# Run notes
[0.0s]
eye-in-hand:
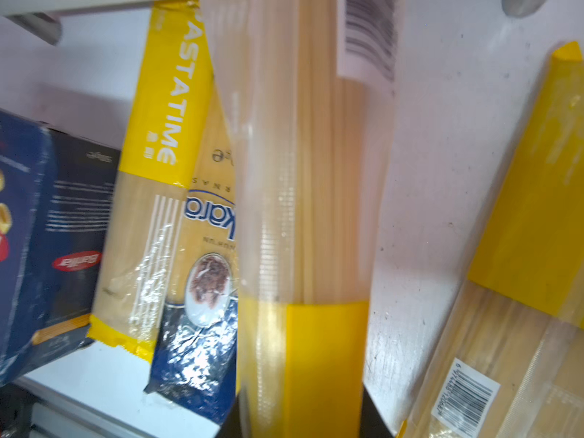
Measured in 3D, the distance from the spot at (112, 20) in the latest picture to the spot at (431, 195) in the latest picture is 35.8 centimeters.
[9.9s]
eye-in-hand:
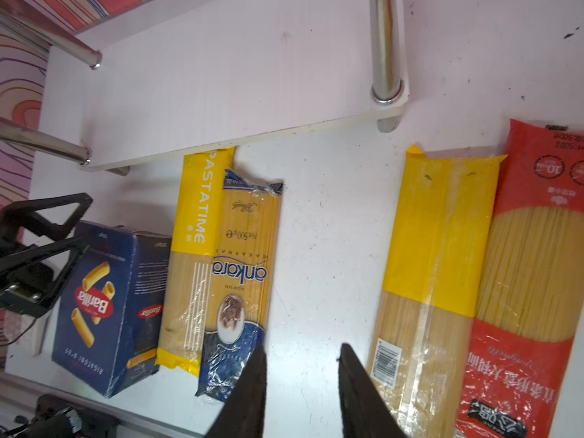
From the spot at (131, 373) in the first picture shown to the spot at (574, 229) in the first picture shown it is 36.9 centimeters.
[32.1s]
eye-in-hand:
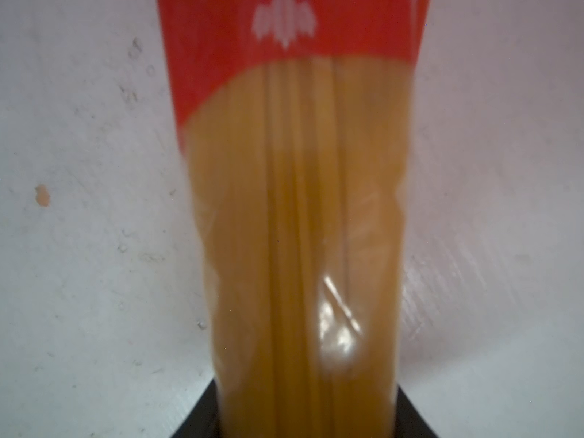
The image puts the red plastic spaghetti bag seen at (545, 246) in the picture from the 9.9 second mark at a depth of 20.9 centimeters.
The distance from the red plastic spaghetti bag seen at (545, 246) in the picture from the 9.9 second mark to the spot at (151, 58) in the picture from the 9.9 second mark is 52.7 centimeters.
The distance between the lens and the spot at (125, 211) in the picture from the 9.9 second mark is 44.9 centimeters.
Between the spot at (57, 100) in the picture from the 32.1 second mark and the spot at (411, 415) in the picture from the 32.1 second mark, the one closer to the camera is the spot at (411, 415) in the picture from the 32.1 second mark.
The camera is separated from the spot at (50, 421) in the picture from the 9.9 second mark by 39.3 centimeters.
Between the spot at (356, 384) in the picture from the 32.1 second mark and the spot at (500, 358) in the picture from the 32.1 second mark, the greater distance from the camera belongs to the spot at (500, 358) in the picture from the 32.1 second mark.
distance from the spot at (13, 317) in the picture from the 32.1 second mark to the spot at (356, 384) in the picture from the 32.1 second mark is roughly 14.1 centimeters
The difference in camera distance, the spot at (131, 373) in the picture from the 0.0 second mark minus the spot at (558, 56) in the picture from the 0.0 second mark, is 9.6 centimeters.
